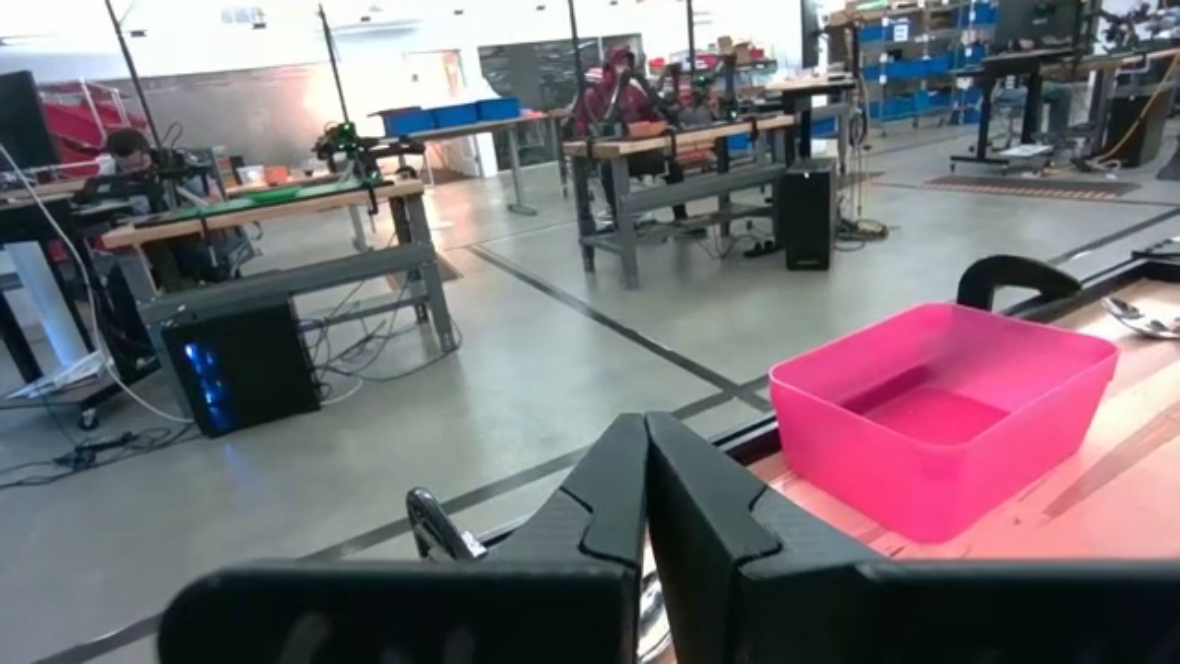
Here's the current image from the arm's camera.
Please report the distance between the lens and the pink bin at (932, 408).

437 millimetres

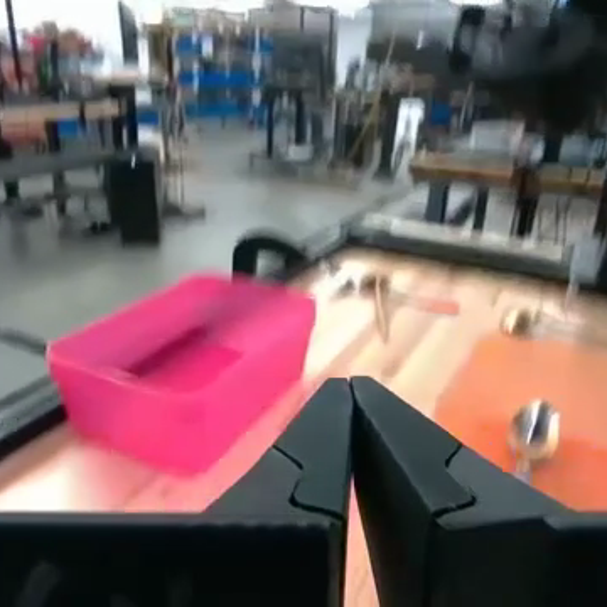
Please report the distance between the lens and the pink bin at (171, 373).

458 millimetres

